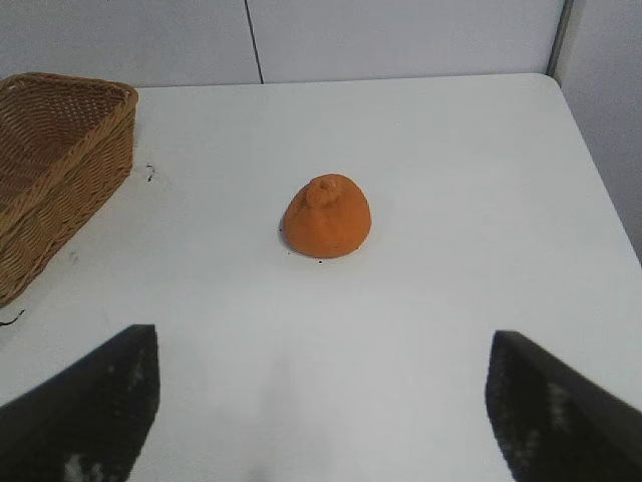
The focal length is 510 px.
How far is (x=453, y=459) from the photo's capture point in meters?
0.348

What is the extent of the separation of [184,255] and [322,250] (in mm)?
134

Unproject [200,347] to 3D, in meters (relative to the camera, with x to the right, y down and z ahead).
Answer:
(-0.101, 0.096, 0.420)

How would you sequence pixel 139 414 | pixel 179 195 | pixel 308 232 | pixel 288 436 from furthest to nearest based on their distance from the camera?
pixel 179 195 → pixel 308 232 → pixel 288 436 → pixel 139 414

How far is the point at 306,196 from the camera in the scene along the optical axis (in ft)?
1.539

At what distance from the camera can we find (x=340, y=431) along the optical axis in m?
0.365

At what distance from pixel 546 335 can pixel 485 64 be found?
1.324 feet

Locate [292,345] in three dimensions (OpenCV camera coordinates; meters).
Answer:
(-0.026, 0.094, 0.415)

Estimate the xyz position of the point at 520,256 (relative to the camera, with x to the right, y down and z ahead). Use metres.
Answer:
(0.177, 0.024, 0.468)

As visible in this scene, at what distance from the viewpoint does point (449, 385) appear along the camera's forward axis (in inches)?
15.16

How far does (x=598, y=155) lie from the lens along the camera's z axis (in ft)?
2.230

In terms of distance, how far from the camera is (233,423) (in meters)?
0.374

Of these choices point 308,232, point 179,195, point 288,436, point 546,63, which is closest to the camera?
point 288,436

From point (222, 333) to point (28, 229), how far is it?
18.7 cm

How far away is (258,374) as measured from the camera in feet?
1.312

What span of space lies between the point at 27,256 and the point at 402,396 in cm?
33.7

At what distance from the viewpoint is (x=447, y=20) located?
0.635m

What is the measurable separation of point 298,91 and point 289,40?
6.5cm

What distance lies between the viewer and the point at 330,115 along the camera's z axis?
2.117ft

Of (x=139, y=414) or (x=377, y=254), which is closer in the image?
(x=139, y=414)

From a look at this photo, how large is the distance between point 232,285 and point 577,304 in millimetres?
294

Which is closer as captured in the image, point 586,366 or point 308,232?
point 586,366

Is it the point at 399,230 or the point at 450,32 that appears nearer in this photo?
the point at 399,230
